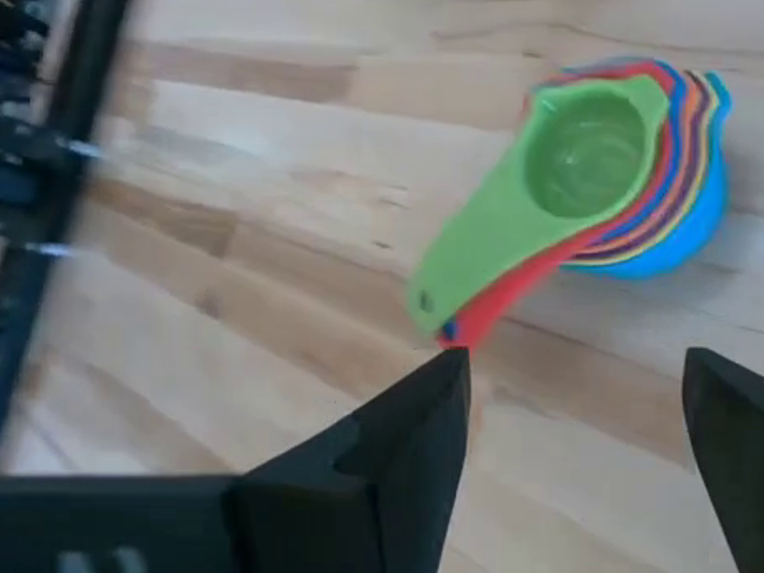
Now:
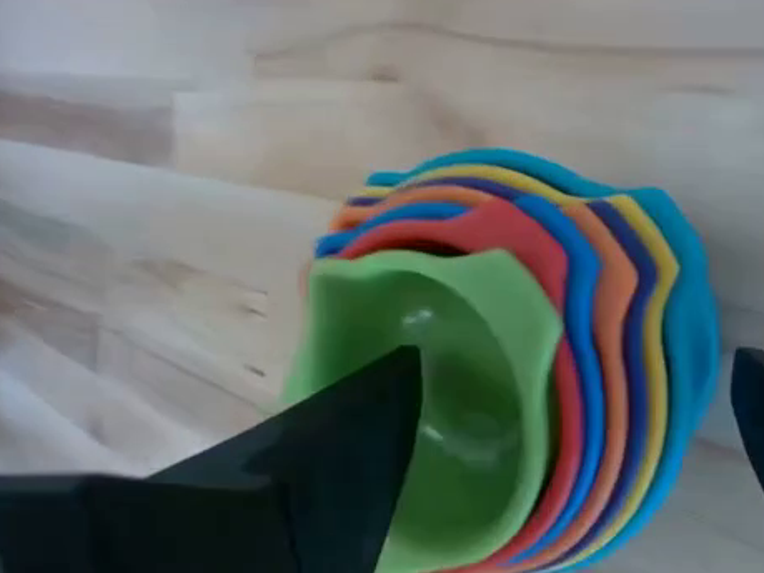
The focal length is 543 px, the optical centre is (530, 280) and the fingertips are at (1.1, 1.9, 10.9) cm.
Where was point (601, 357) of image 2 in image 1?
[690, 127]
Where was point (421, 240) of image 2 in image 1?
[605, 76]
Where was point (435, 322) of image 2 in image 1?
[594, 126]
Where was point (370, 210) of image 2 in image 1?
[569, 74]
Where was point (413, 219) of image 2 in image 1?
[605, 69]
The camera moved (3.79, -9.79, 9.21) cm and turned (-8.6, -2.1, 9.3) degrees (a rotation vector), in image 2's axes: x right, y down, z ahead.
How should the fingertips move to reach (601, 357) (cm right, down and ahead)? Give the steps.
Match in image 1: (690, 127)
Lens distortion: small
With the camera's turn undone = (690, 127) rotated by (8.6, 2.1, -9.3) degrees = (686, 4)
Disparity in y = 4 - 357 = -353 px
Pixels from centre = 4 - 280 = -276 px
Depth = (focal length * move down - pixels from centre * move ahead) / disparity = (543 * (-9.79) - (-276) * 9.21) / (-353) = (-5315.97 - (-2541.96)) / (-353) = -2774.01 / (-353) = 7.9 cm
Right of the camera = (x - centre x) * depth / focal length = (601 - 530) * 7.9 / 543 = 1.0 cm
Down from the camera = (y - centre y) * depth / focal length = (357 - 280) * 7.9 / 543 = 1.1 cm
Offset = (right, down, depth) - fingertips = (1.0, 1.1, 7.9) - (1.1, 1.9, 10.9) = (-0.1, -0.8, -3.0) cm
Would the fingertips close on that exact spot? maybe
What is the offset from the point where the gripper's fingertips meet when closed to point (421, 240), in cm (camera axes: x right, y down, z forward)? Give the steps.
Match in image 1: (605, 76)
Lens distortion: small
With the camera's turn undone = (605, 76) rotated by (8.6, 2.1, -9.3) degrees = (588, -37)
Disparity in y = -37 - 240 = -277 px
Pixels from centre = -37 - 280 = -317 px
Depth = (focal length * move down - pixels from centre * move ahead) / disparity = (543 * (-9.79) - (-317) * 9.21) / (-277) = (-5315.97 - (-2919.57)) / (-277) = -2396.4 / (-277) = 8.7 cm
Right of the camera = (x - centre x) * depth / focal length = (421 - 530) * 8.7 / 543 = -1.7 cm
Down from the camera = (y - centre y) * depth / focal length = (240 - 280) * 8.7 / 543 = -0.6 cm
Offset = (right, down, depth) - fingertips = (-1.7, -0.6, 8.7) - (1.1, 1.9, 10.9) = (-2.8, -2.5, -2.2) cm
Would the fingertips close on that exact spot? no
